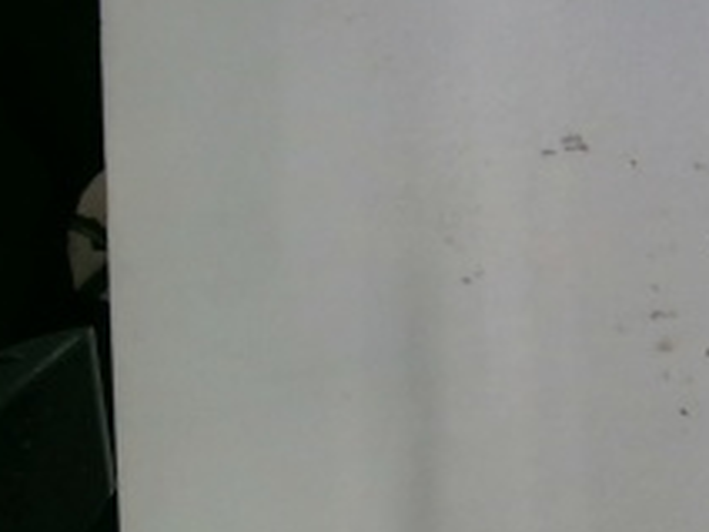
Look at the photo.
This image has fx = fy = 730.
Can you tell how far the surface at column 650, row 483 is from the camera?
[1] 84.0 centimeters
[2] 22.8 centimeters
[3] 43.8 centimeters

2

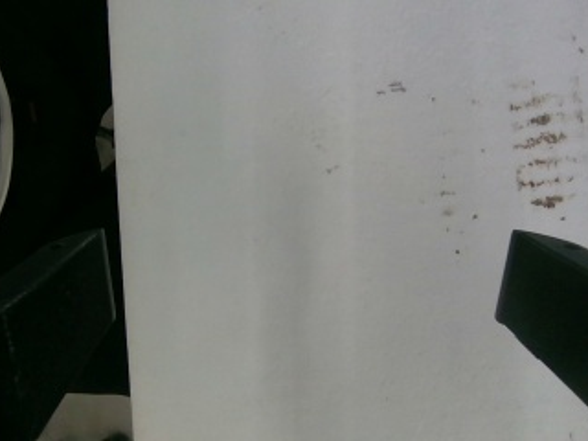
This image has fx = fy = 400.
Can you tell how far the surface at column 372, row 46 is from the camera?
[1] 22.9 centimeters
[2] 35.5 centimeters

1

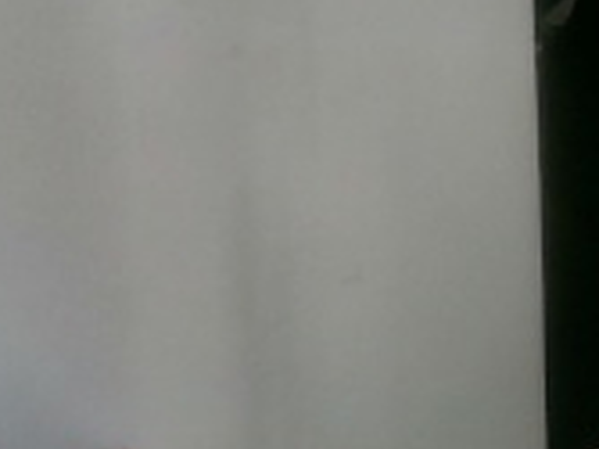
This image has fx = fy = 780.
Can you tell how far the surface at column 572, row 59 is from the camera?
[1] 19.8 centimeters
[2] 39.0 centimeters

2

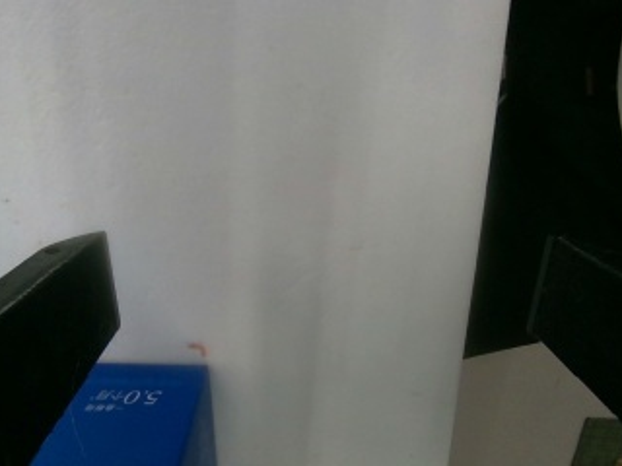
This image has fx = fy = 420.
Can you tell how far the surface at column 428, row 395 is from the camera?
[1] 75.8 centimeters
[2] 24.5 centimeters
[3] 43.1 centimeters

2

